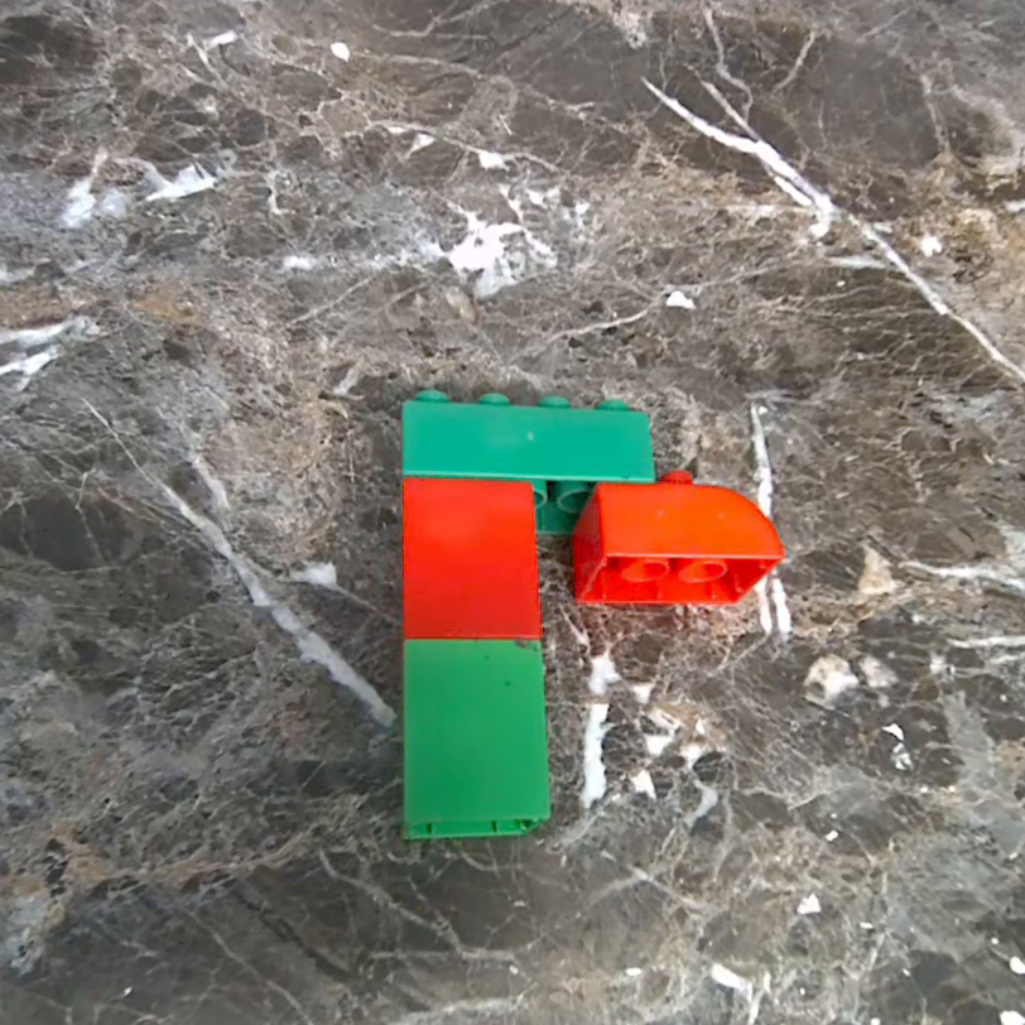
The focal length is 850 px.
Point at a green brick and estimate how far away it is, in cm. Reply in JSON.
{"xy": [475, 687], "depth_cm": 19.0}
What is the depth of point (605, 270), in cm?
27.2
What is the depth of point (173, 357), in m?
0.24
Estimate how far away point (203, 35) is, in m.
0.27
